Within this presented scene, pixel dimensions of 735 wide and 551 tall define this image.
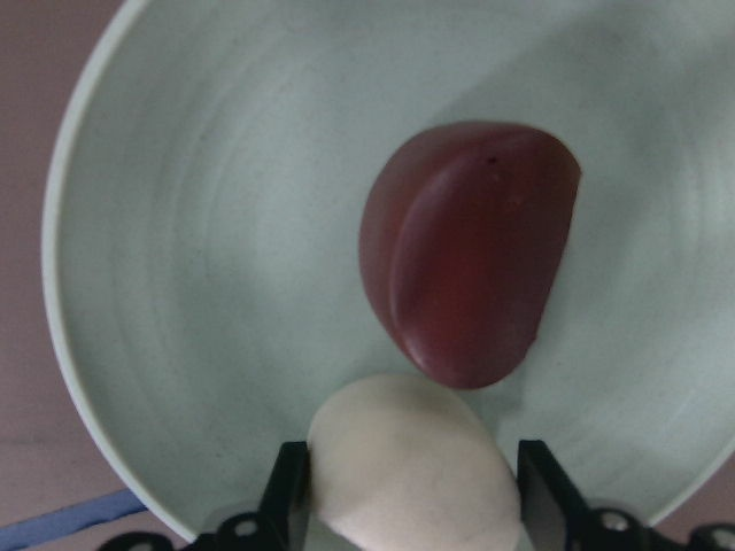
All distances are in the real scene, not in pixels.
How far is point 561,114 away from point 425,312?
0.233 ft

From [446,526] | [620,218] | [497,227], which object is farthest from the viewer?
[620,218]

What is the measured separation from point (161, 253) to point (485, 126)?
8.4 cm

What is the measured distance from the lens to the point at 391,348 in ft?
0.52

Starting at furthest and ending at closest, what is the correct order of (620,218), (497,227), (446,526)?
(620,218) → (446,526) → (497,227)

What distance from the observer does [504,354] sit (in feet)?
0.40

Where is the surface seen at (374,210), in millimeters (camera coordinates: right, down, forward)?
(1, -15, 128)

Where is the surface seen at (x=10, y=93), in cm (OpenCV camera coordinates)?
(-8.6, -4.3, 12.6)

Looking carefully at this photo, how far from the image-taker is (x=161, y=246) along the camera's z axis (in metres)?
0.13

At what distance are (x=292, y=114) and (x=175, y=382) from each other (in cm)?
7.7

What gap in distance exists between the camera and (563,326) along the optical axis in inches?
6.46

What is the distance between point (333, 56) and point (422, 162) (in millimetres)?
38

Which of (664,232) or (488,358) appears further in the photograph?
(664,232)

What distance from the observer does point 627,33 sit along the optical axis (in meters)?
0.14

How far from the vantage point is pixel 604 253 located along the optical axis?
0.520ft

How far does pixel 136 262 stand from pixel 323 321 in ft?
0.17

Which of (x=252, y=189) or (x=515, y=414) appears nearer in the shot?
(x=252, y=189)

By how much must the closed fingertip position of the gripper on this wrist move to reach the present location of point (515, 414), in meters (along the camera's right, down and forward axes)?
(0.034, -0.013, 0.011)

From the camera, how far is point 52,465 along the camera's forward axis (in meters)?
0.16

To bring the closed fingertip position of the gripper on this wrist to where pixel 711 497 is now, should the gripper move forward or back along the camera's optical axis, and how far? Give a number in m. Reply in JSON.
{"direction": "forward", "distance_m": 0.039}

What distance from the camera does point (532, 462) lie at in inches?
5.50

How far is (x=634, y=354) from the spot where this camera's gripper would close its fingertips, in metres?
0.08

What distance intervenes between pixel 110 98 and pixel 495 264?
0.284ft

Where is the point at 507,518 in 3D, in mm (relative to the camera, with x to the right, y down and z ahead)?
(34, 63, 136)

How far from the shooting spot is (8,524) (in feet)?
0.53

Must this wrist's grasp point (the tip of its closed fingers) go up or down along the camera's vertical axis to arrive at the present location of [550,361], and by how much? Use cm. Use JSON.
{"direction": "up", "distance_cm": 3.1}

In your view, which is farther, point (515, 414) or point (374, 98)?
point (515, 414)
